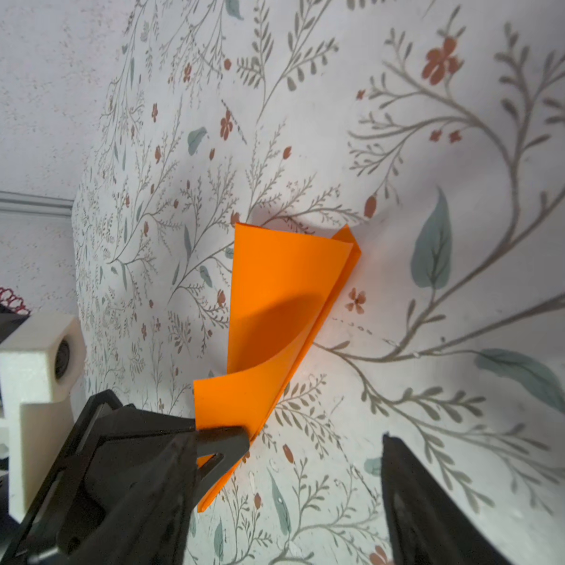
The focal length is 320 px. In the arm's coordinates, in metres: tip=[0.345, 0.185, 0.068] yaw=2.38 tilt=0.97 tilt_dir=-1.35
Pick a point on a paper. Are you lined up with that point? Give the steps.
Paper: pixel (292, 269)
Going straight down, the gripper lands at: (386, 408)
Offset right in the image: about -0.046 m
Offset up in the image: about 0.054 m
Image right, in the arm's axes = (cos(yaw), sin(yaw)) = (cos(2.38), sin(2.38)) = (-0.724, 0.690)
Image up, in the arm's axes = (-sin(yaw), cos(yaw)) = (-0.690, -0.724)
Move = offset right * image right + offset up * image up = -0.046 * (-0.724, 0.690) + 0.054 * (-0.690, -0.724) = (-0.004, -0.071) m
Goal = tip + move = (0.345, 0.185) + (-0.004, -0.071) = (0.341, 0.114) m
Distance to move = sqrt((-0.004)^2 + (-0.071)^2) = 0.071 m
Lined up (within 0.02 m)? 0.071 >= 0.02, so no
